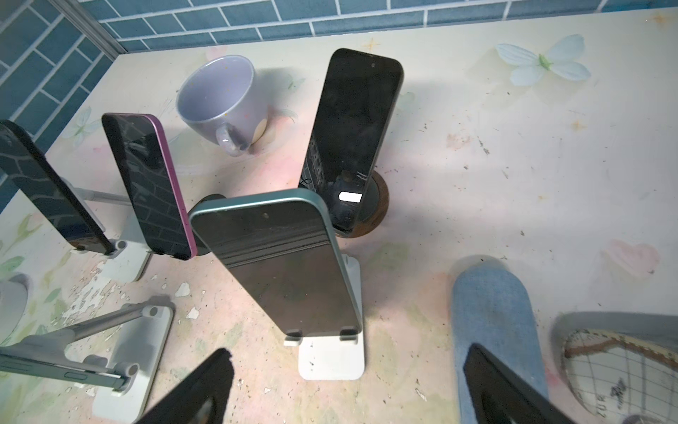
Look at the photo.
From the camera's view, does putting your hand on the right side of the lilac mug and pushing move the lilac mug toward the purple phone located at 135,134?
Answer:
yes
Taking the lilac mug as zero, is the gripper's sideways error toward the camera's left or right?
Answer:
right
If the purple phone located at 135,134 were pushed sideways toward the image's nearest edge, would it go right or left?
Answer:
left
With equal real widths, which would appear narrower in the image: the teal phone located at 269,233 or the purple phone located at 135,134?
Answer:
the purple phone
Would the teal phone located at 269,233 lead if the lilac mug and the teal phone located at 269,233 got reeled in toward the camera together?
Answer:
yes
